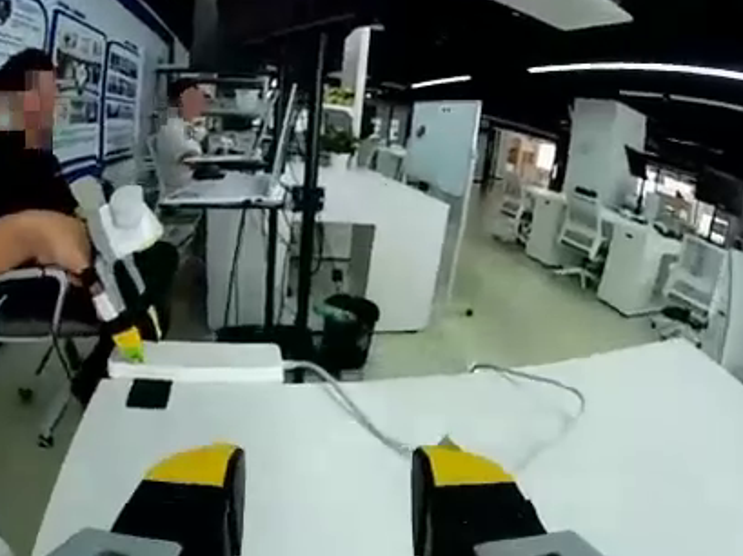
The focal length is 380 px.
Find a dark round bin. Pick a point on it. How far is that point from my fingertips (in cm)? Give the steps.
Where the fingertips would meet: at (359, 433), depth ≈ 12.8 cm
Dark round bin: at (351, 324), depth ≈ 164.1 cm
Ahead = object depth − fingertip depth = 164.1 − 12.8 = 151.3 cm
Right of the fingertips ≈ 9.1 cm
Down from the fingertips ≈ 14.8 cm
Total distance = √(ahead² + right² + down²) = √(151.3² + 9.1² + 14.8²) = 152.3 cm
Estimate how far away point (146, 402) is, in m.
0.380
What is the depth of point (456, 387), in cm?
46.8
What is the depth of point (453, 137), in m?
2.161
